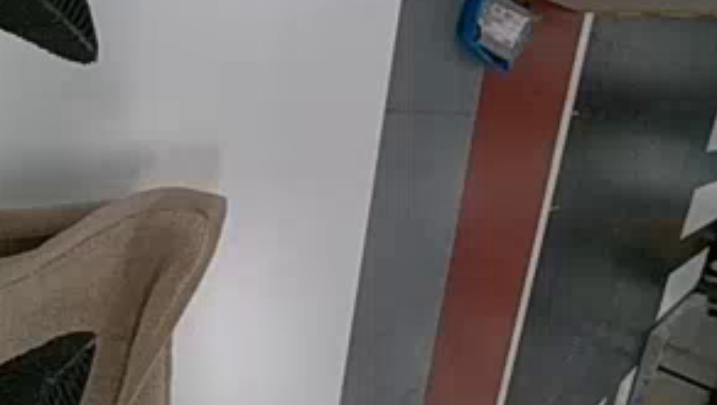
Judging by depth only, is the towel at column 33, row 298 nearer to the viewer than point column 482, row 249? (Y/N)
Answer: Y
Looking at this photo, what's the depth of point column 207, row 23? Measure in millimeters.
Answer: approx. 306 mm
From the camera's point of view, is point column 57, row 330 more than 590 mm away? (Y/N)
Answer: N
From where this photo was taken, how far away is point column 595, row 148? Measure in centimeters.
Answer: approx. 324.4 cm
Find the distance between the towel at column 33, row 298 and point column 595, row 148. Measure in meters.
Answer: approx. 3.385 m
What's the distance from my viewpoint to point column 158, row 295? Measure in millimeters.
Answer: approx. 291 mm
